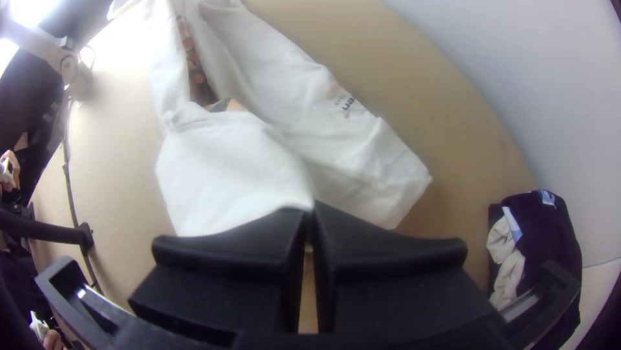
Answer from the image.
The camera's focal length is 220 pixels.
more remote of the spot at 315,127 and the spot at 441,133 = the spot at 441,133
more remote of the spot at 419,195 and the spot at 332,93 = the spot at 332,93
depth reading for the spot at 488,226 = 9.6 inches
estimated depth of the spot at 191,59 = 10.6 inches
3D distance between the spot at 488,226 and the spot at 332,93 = 12.1 inches
